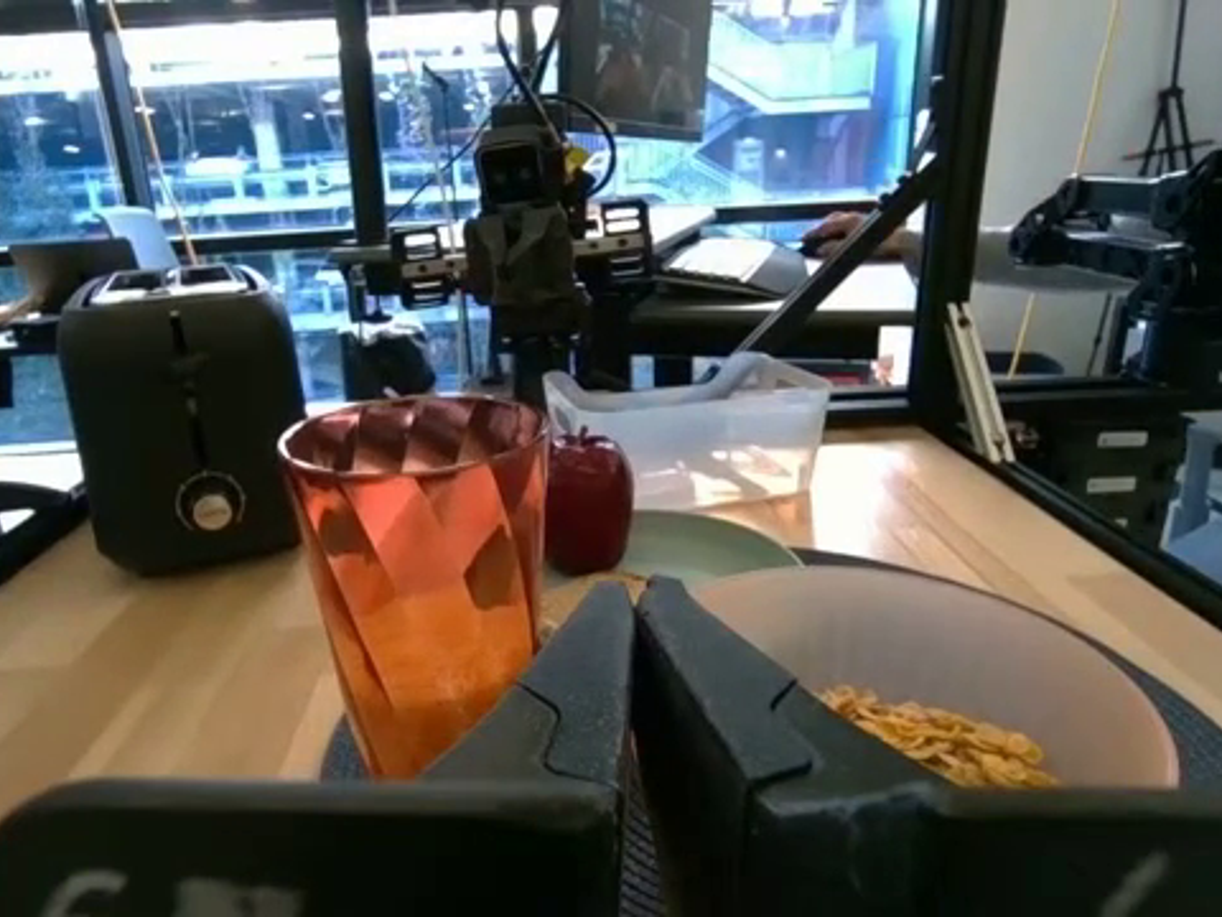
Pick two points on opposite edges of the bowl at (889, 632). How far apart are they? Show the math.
True size: about 5.0 cm
Opposite edges: (928, 703), (970, 589)
Size in pixels = sqrt((970 - 928)^2 + (703 - 589)^2) = 121 px
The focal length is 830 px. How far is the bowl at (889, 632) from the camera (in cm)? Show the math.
Depth = focal length * true size / size in pixels = 830 * 5.0 / 121 = 34.3 cm
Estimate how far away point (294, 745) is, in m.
0.370
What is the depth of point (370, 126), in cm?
112.3
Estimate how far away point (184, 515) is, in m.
0.512
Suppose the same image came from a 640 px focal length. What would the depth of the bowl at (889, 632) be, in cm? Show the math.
Depth = focal length * true size / size in pixels = 640 * 5.0 / 121 = 26.4 cm
